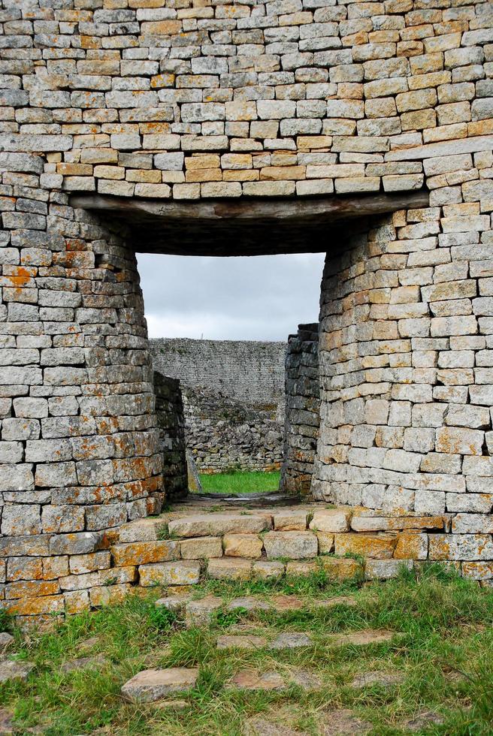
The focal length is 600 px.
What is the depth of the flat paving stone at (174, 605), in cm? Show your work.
Edges: (154, 602), (186, 605)
True span ~ 25.1 cm
Apparent span = sqrt((186 - 154)**2 + (605 - 602)**2) = 32 px
Distance = focal length * true span / apparent span = 600 * 25.1 / 32 = 470.6 cm
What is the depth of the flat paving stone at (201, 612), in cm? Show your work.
Edges: (184, 613), (222, 605)
True span ~ 30.6 cm
Apparent span = sqrt((222 - 184)**2 + (613 - 605)**2) = 39 px
Distance = focal length * true span / apparent span = 600 * 30.6 / 39 = 470.8 cm
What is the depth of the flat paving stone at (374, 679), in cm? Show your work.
Edges: (352, 681), (403, 677)
True span ~ 32.2 cm
Apparent span = sqrt((403 - 352)**2 + (681 - 677)**2) = 51 px
Distance = focal length * true span / apparent span = 600 * 32.2 / 51 = 378.8 cm
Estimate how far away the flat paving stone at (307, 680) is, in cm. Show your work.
Edges: (288, 675), (322, 685)
True span ~ 22.3 cm
Apparent span = sqrt((322 - 288)**2 + (685 - 675)**2) = 35 px
Distance = focal length * true span / apparent span = 600 * 22.3 / 35 = 382.3 cm
